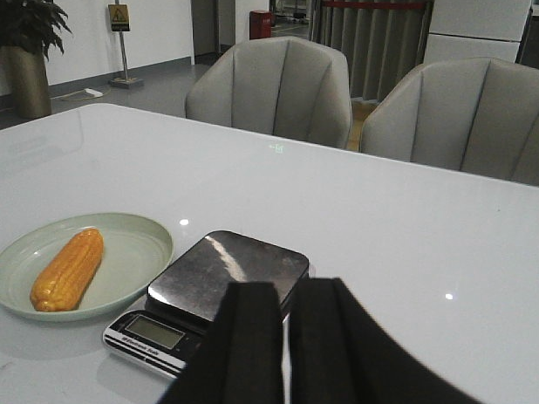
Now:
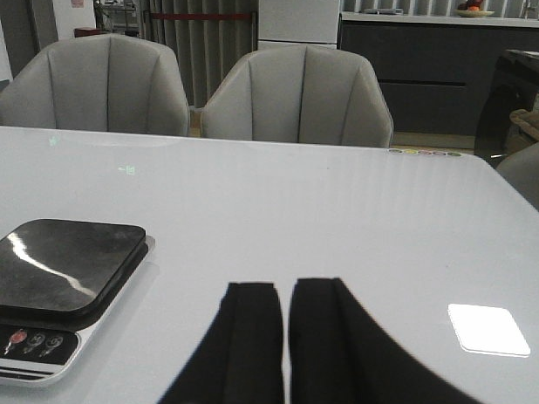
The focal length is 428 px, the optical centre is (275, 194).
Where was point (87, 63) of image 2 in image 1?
[265, 64]
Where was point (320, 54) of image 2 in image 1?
[505, 71]
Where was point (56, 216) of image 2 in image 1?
[232, 222]
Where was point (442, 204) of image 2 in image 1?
out of view
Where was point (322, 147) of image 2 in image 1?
[493, 180]
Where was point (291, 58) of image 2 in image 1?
[470, 72]
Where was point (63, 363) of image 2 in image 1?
hidden
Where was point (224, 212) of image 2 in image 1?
[380, 245]
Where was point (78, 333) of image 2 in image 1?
hidden
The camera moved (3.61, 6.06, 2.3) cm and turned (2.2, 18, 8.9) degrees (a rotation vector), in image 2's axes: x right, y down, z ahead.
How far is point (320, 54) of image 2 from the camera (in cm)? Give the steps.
In image 1: (505, 71)
Lens distortion: small
Corrected for the turn = (505, 71) rotated by (-2.2, -18, -8.9) degrees = (334, 79)
Parallax in y = 79 - 54 = 25 px
Pixels from centre = 79 - 194 = -115 px
Depth = (focal length × move down - pixels from centre × move ahead) / parallax = (428 × 6.06 - (-115) × 2.3) / 25 = (2593.68 - (-264.5)) / 25 = 2858.18 / 25 = 114.3 cm
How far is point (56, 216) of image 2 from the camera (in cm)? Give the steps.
In image 1: (232, 222)
Lens distortion: small
Corrected for the turn = (232, 222) rotated by (-2.2, -18, -8.9) degrees = (94, 260)
Parallax in y = 260 - 216 = 44 px
Pixels from centre = 260 - 194 = 66 px
Depth = (focal length × move down - pixels from centre × move ahead) / parallax = (428 × 6.06 - 66 × 2.3) / 44 = (2593.68 - 151.8) / 44 = 2441.88 / 44 = 55.5 cm
